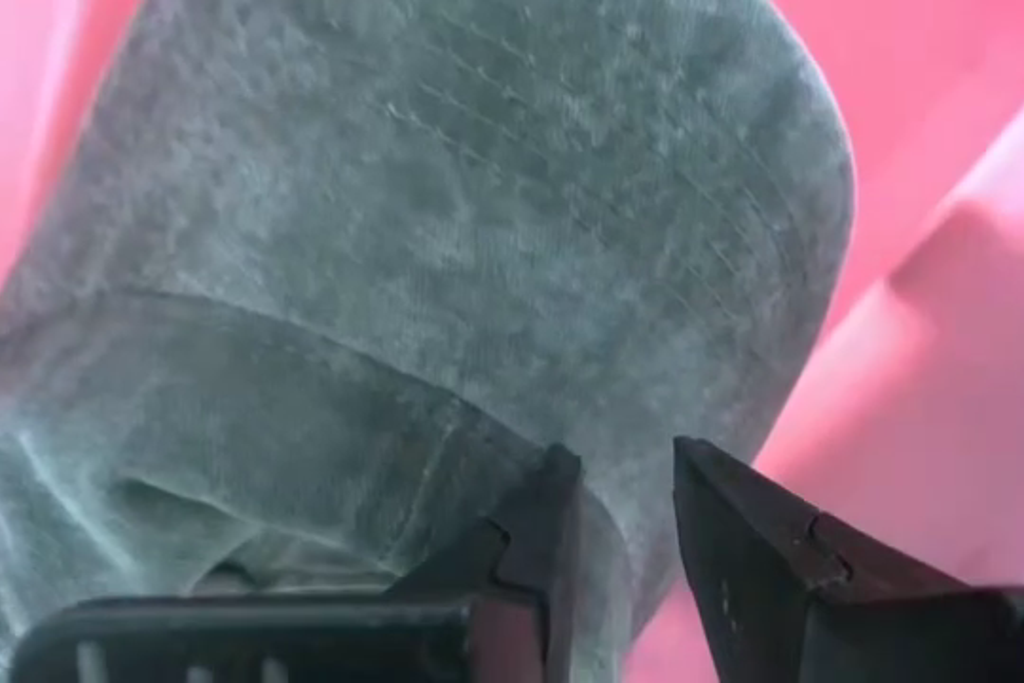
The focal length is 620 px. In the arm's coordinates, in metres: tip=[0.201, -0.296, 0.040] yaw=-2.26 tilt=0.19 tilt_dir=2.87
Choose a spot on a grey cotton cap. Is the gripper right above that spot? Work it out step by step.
Grey cotton cap: at (440, 234)
Spot straight below the gripper: (622, 454)
Gap right in the picture ~ -0.029 m
Gap up in the picture ~ 0.040 m
Picture right, in the arm's axes = (cos(yaw), sin(yaw)) = (cos(-2.26), sin(-2.26)) = (-0.636, -0.772)
Picture up, in the arm's axes = (-sin(yaw), cos(yaw)) = (0.772, -0.636)
Move = gap right * picture right + gap up * picture up = -0.029 * (-0.636, -0.772) + 0.040 * (0.772, -0.636) = (0.049, -0.003) m
Goal = tip + move = (0.201, -0.296) + (0.049, -0.003) = (0.250, -0.299) m
Distance to move = sqrt(0.049**2 + (-0.003)**2) = 0.049 m
Lined up (within 0.02 m)? 0.049 >= 0.02, so no
